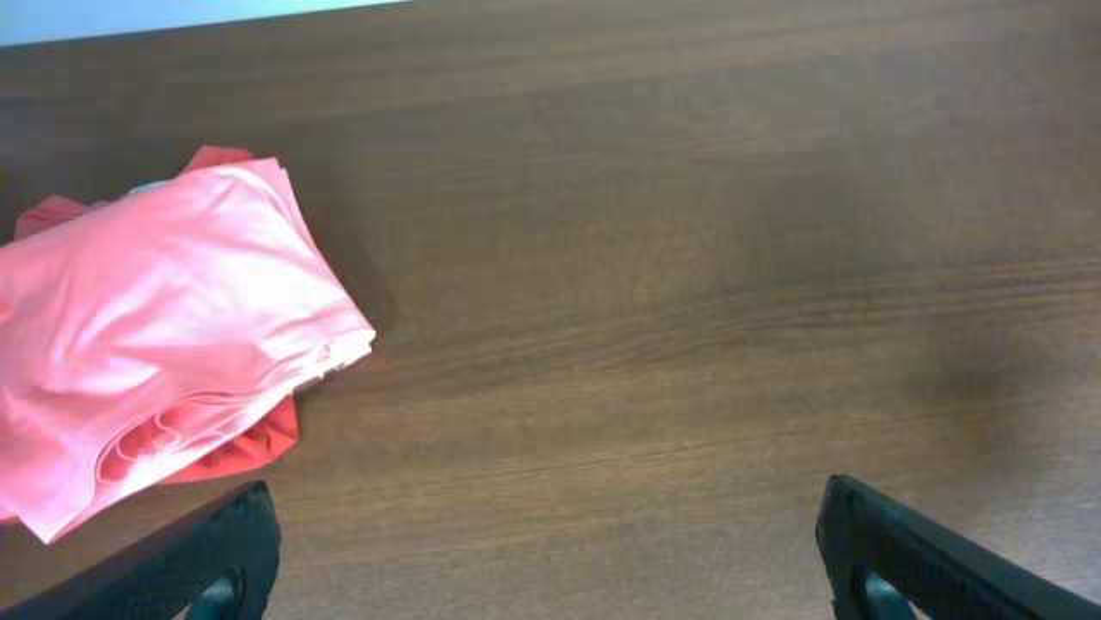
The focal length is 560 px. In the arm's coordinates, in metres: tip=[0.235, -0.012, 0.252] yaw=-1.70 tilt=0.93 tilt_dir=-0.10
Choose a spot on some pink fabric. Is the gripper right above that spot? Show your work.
Pink fabric: at (178, 309)
Where the gripper would land: (561, 571)
Error right in the image ≈ -0.226 m
Error up in the image ≈ 0.135 m
Image right, in the arm's axes = (cos(yaw), sin(yaw)) = (cos(-1.70), sin(-1.70)) = (-0.129, -0.992)
Image up, in the arm's axes = (-sin(yaw), cos(yaw)) = (0.992, -0.129)
Move = error right × image right + error up × image up = -0.226 × (-0.129, -0.992) + 0.135 × (0.992, -0.129) = (0.163, 0.207) m
Goal = tip + move = (0.235, -0.012) + (0.163, 0.207) = (0.398, 0.195) m
Length of the move = √(0.163² + 0.207²) = 0.263 m
Lined up (within 0.02 m)? 0.263 ≥ 0.02, so no
